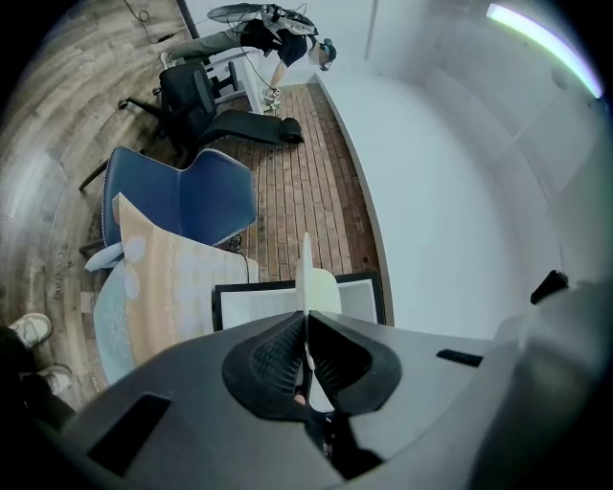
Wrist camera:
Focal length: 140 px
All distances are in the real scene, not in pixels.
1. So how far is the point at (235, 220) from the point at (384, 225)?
704mm
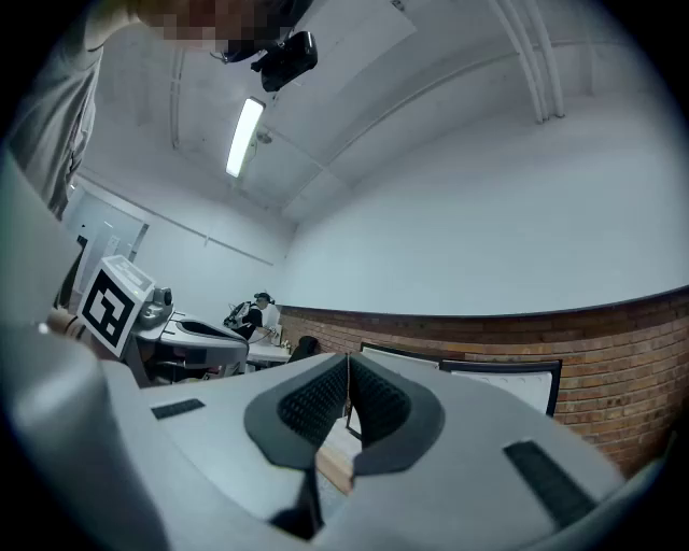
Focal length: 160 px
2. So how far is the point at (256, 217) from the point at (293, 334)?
2162mm
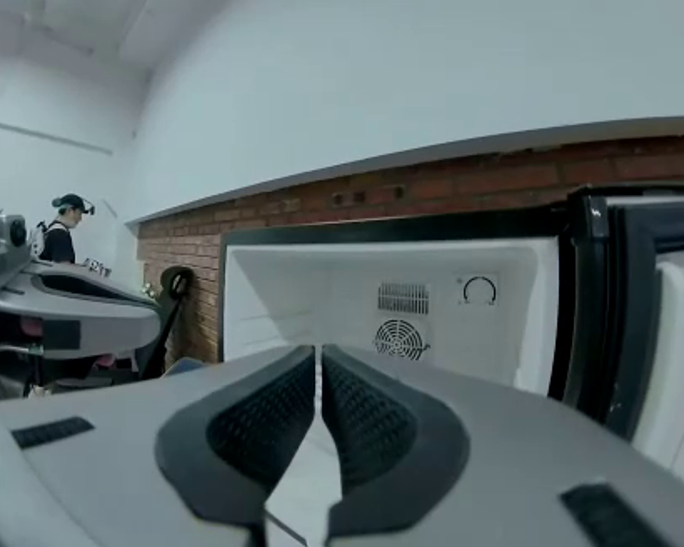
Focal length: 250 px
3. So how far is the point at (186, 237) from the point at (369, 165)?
1201mm
